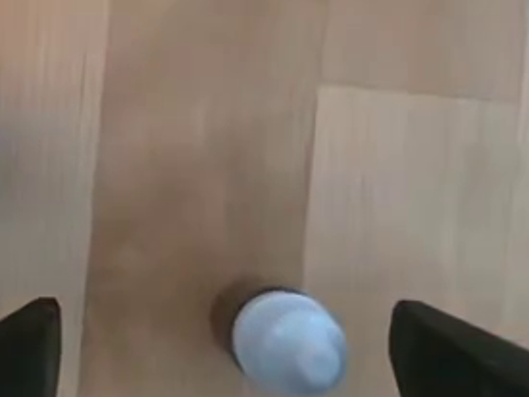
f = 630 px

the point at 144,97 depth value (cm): 14
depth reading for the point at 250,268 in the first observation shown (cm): 14
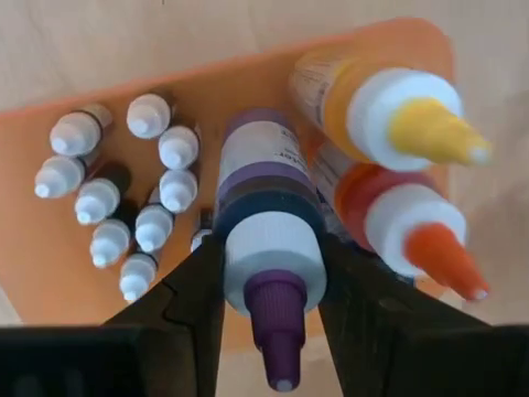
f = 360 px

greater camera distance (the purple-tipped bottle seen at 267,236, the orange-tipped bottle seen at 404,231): orange-tipped bottle
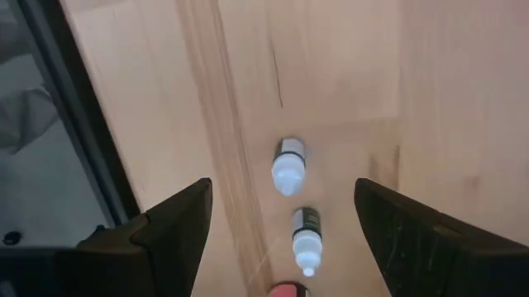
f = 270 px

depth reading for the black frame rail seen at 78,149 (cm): 18
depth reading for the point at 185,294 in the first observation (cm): 14
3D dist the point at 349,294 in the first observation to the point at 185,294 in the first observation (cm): 4
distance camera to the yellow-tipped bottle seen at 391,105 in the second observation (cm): 10
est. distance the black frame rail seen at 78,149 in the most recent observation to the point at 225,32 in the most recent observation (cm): 13
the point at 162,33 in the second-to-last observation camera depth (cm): 17
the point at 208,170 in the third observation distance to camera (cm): 18
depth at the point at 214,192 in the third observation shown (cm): 19
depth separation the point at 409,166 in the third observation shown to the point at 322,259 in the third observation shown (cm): 3
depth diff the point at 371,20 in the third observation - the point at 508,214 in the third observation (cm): -3
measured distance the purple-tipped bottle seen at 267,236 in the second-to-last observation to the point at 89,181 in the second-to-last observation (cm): 11
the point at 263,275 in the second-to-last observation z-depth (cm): 8
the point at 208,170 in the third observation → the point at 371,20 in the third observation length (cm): 13
